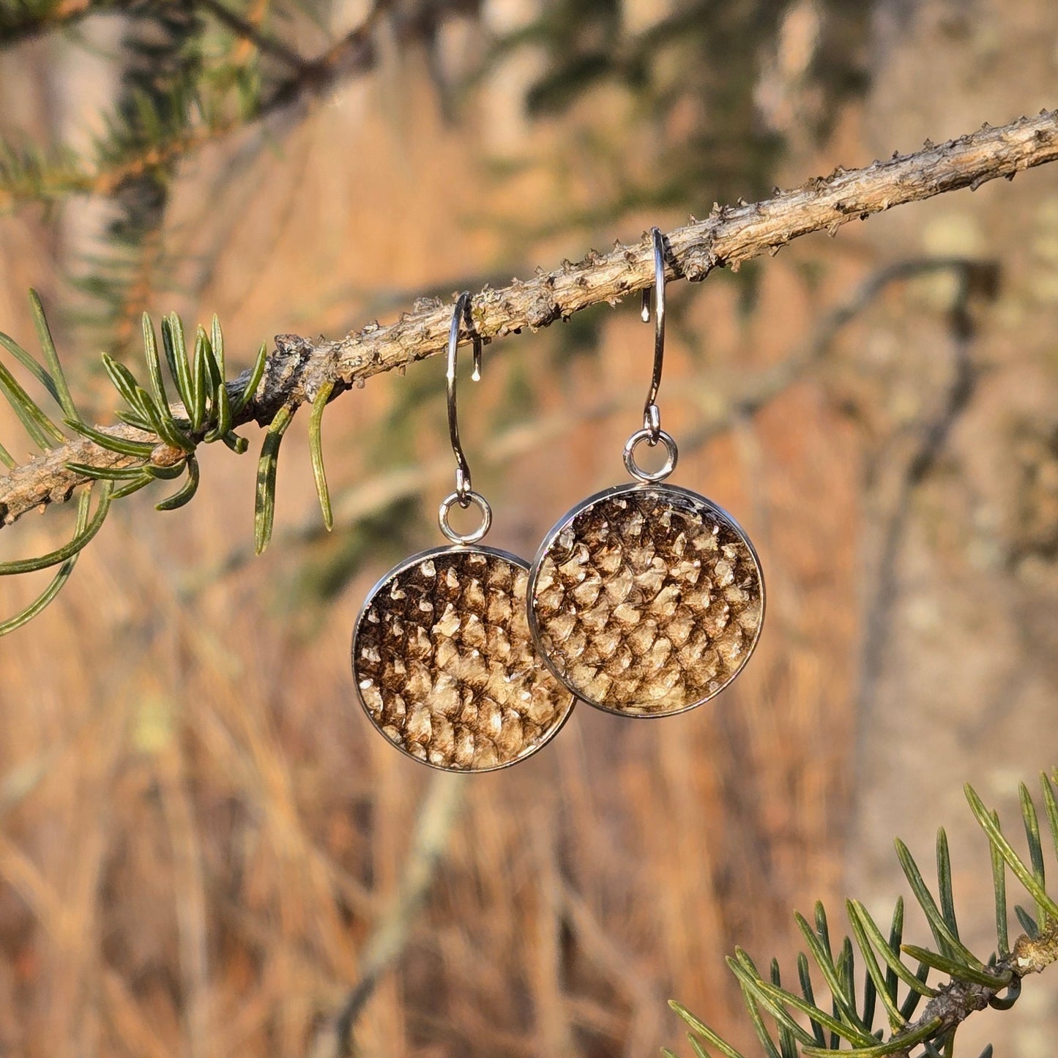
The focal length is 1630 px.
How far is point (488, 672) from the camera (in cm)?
15.9
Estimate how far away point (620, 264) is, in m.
0.126
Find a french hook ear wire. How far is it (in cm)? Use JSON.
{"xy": [451, 394], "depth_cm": 14.3}
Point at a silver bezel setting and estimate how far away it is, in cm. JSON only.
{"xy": [591, 503], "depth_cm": 15.4}
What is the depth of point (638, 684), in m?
0.155
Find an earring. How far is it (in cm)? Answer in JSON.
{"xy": [646, 579], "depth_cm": 15.3}
